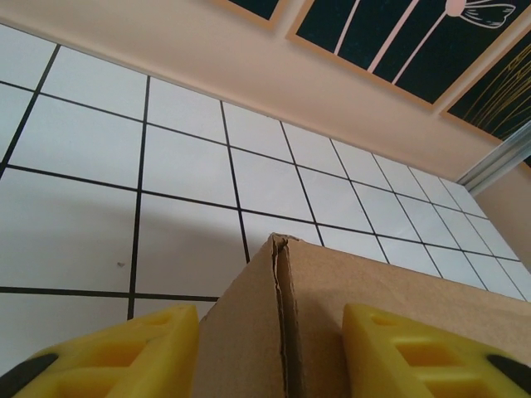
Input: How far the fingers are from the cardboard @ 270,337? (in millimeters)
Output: 5 mm
